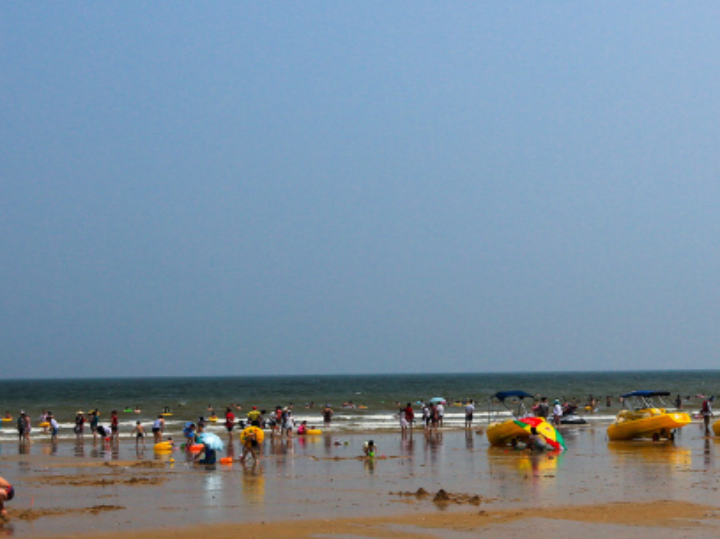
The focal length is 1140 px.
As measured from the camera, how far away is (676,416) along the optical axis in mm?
35572

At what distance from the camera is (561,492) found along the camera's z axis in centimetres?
2100

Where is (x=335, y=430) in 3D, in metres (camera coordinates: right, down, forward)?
(-1.08, 7.43, 52.06)

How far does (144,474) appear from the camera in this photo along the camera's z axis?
92.7ft

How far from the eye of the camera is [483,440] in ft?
133

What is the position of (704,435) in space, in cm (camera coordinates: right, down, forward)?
(1265, 610, 4016)

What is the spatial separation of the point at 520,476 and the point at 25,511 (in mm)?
10666

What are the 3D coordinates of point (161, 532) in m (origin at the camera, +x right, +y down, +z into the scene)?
(-2.76, 3.74, 16.18)

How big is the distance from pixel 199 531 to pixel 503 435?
1913cm

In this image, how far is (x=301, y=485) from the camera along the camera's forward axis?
24553 mm

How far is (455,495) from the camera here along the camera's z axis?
2071cm

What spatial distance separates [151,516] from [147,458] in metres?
16.4

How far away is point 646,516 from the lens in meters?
16.2

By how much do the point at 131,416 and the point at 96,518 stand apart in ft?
166

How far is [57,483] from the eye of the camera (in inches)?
1026

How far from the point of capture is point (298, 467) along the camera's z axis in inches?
1190
